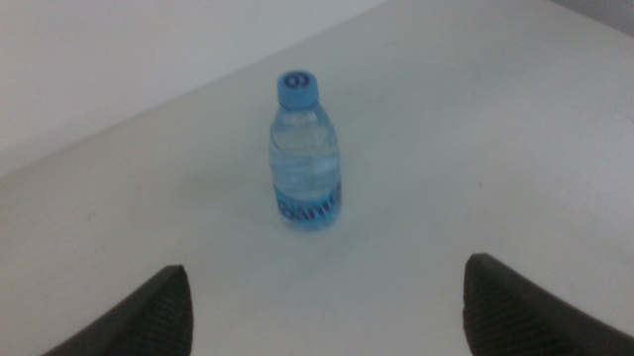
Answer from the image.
Could a parallel gripper set to 10cm close around the bottle? Return JSON.
Answer:
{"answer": true}
depth from camera for the bottle
(in centimeters) Return JSON.
Answer:
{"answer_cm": 33.6}
